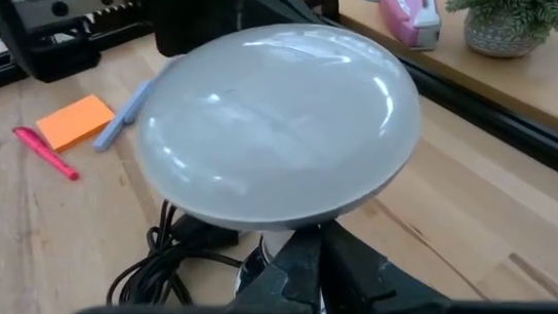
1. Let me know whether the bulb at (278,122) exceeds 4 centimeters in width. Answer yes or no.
yes
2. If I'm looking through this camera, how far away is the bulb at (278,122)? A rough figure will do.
I'd estimate 11 centimeters.
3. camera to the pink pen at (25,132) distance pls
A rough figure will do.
About 38 centimeters.
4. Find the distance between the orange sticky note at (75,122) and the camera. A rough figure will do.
I'd estimate 39 centimeters.
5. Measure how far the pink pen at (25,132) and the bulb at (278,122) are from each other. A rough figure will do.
roughly 41 centimeters
